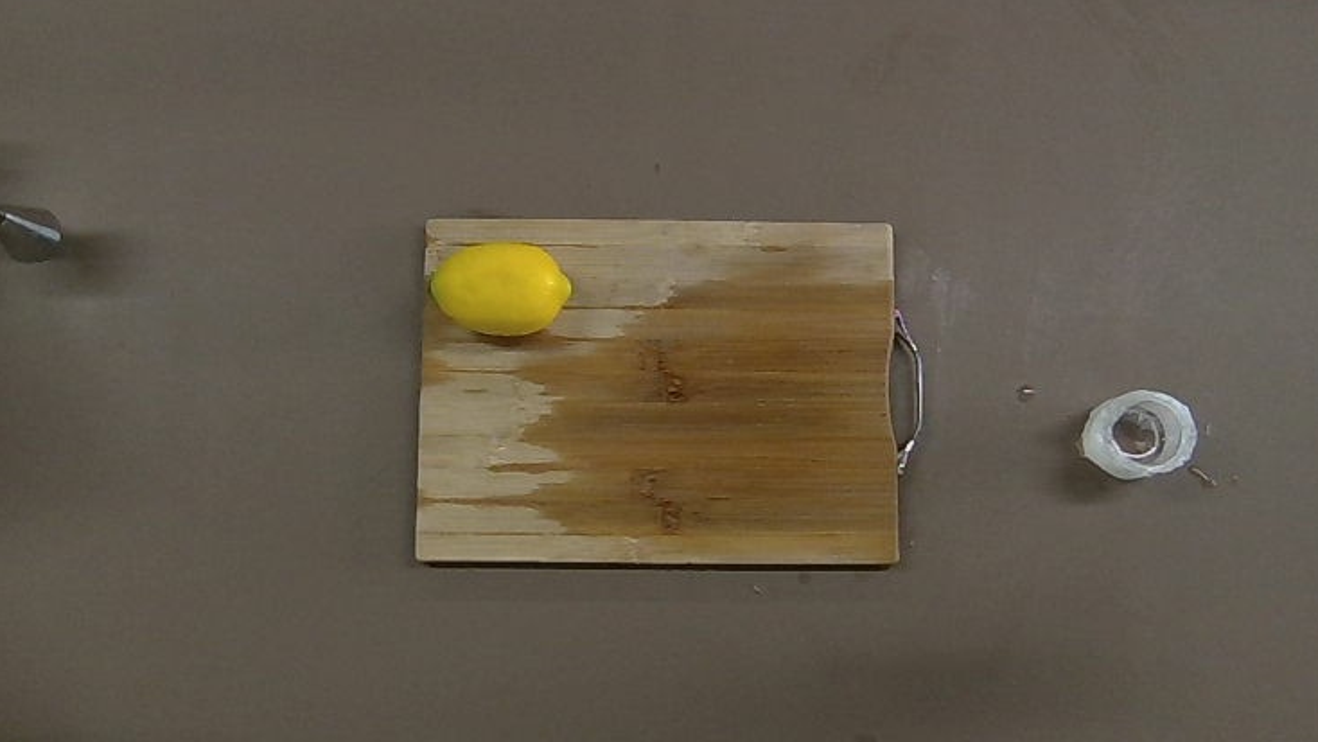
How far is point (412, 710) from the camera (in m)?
0.852
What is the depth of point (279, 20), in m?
0.922
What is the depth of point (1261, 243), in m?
0.898
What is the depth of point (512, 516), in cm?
85.0
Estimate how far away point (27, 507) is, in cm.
85.8
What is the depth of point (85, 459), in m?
0.863
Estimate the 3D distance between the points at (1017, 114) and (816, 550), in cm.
36.2
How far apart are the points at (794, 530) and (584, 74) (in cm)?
37.1
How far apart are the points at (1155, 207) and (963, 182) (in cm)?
14.1
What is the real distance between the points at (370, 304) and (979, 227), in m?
0.446
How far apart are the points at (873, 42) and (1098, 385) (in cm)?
30.3
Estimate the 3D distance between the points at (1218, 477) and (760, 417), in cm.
33.3
